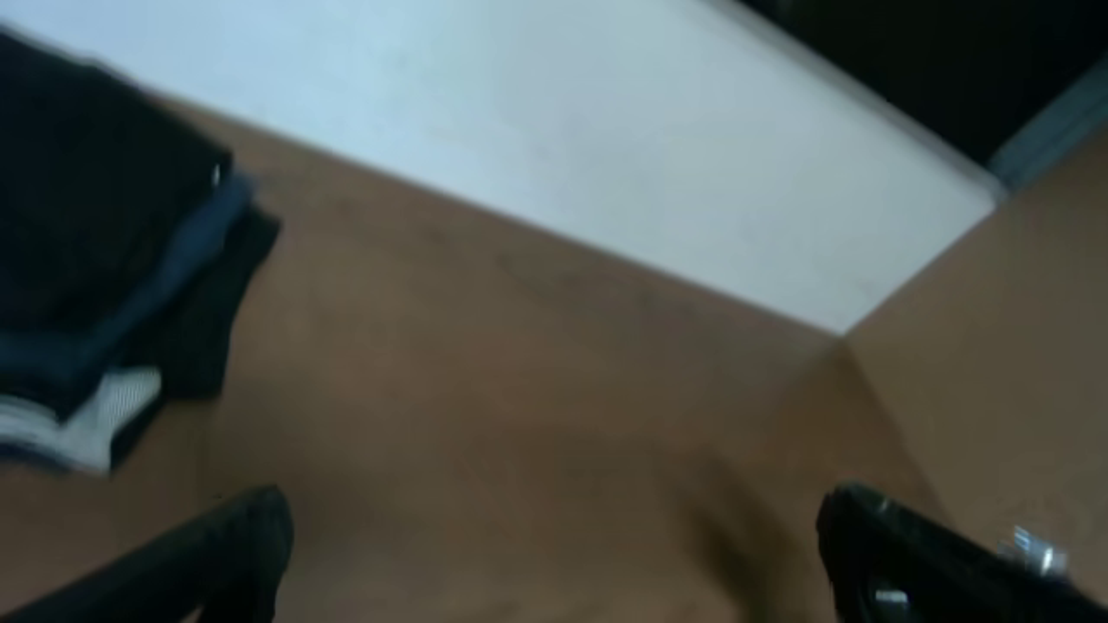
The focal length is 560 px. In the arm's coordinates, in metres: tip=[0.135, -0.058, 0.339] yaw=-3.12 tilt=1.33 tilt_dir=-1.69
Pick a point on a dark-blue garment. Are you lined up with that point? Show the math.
Dark-blue garment: at (56, 357)
Where the gripper would land if it went straight down: below the image
Gap right in the image ≈ -0.182 m
Gap up in the image ≈ 0.178 m
Image right, in the arm's axes = (cos(yaw), sin(yaw)) = (cos(-3.12), sin(-3.12)) = (-1.000, -0.022)
Image up, in the arm's axes = (-sin(yaw), cos(yaw)) = (0.022, -1.000)
Move = gap right × image right + gap up × image up = -0.182 × (-1.000, -0.022) + 0.178 × (0.022, -1.000) = (0.186, -0.174) m
New position = tip + move = (0.135, -0.058) + (0.186, -0.174) = (0.321, -0.232) m
Length of the move = √(0.186² + (-0.174)²) = 0.255 m
Lined up (within 0.02 m)? 0.255 ≥ 0.02, so no
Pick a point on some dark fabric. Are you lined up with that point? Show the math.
Dark fabric: at (109, 166)
Where the gripper would land if it went straight down: below the image
Gap right in the image ≈ -0.218 m
Gap up in the image ≈ 0.293 m
Image right, in the arm's axes = (cos(yaw), sin(yaw)) = (cos(-3.12), sin(-3.12)) = (-1.000, -0.022)
Image up, in the arm's axes = (-sin(yaw), cos(yaw)) = (0.022, -1.000)
Move = gap right × image right + gap up × image up = -0.218 × (-1.000, -0.022) + 0.293 × (0.022, -1.000) = (0.224, -0.288) m
New position = tip + move = (0.135, -0.058) + (0.224, -0.288) = (0.359, -0.346) m
Length of the move = √(0.224² + (-0.288)²) = 0.365 m
Lined up (within 0.02 m)? 0.365 ≥ 0.02, so no
